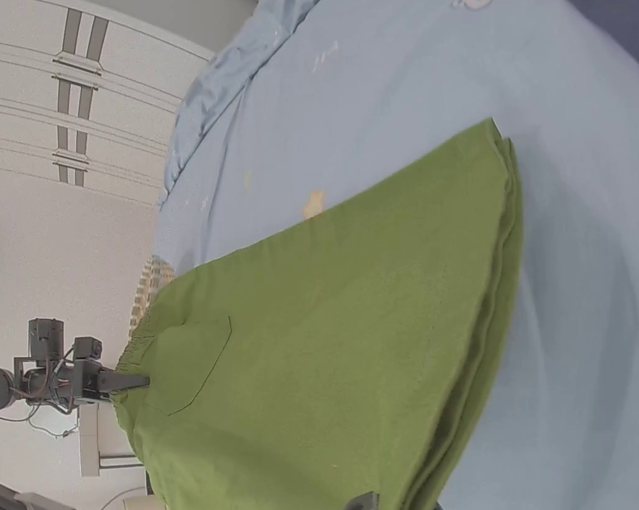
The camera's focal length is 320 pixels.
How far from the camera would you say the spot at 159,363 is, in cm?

about 39.4 centimetres

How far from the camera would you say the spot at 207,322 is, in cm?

about 35.9 centimetres

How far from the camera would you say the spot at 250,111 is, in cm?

about 60.5 centimetres

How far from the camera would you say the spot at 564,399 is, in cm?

about 10.0 centimetres

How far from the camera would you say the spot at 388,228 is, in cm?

about 20.2 centimetres

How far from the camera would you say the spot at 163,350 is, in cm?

about 39.8 centimetres

